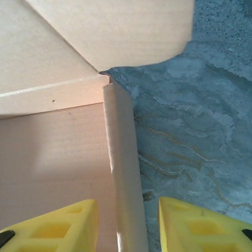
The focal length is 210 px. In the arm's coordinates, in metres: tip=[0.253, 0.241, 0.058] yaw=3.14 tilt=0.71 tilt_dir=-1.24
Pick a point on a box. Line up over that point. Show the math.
Box: at (33, 161)
Where the gripper would land: (128, 208)
Error right in the picture ~ -0.077 m
Error up in the picture ~ 0.026 m
Picture right, in the arm's axes = (cos(yaw), sin(yaw)) = (cos(3.14), sin(3.14)) = (-1.000, 0.002)
Picture up, in the arm's axes = (-sin(yaw), cos(yaw)) = (-0.002, -1.000)
Move = error right * picture right + error up * picture up = -0.077 * (-1.000, 0.002) + 0.026 * (-0.002, -1.000) = (0.077, -0.026) m
Goal = tip + move = (0.253, 0.241) + (0.077, -0.026) = (0.330, 0.215) m
Length of the move = sqrt(0.077**2 + (-0.026)**2) = 0.081 m
Already lined up (within 0.02 m)? 0.081 >= 0.02, so no
